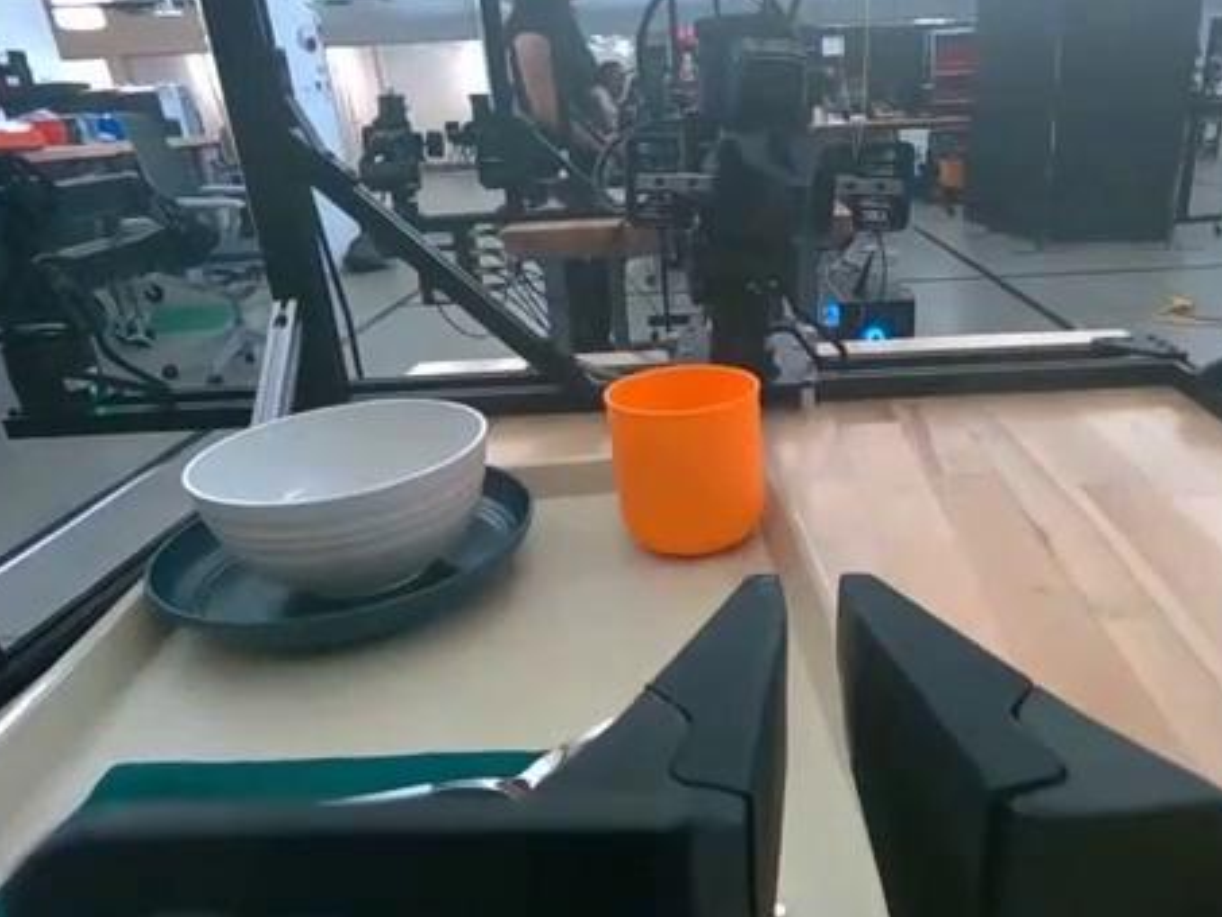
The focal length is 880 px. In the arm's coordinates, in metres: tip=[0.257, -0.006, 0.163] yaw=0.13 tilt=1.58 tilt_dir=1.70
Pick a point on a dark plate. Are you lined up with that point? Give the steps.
Dark plate: at (271, 613)
Spot straight below the gripper: below the picture
Gap right in the picture ≈ -0.260 m
Gap up in the picture ≈ 0.297 m
Picture right, in the arm's axes = (cos(yaw), sin(yaw)) = (cos(0.13), sin(0.13)) = (0.992, 0.130)
Picture up, in the arm's axes = (-sin(yaw), cos(yaw)) = (-0.130, 0.992)
Move = gap right × picture right + gap up × picture up = -0.260 × (0.992, 0.130) + 0.297 × (-0.130, 0.992) = (-0.297, 0.261) m
Target = tip + move = (0.257, -0.006) + (-0.297, 0.261) = (-0.040, 0.255) m
Length of the move = √((-0.297)² + 0.261²) = 0.395 m
Lined up (within 0.02 m)? 0.395 ≥ 0.02, so no
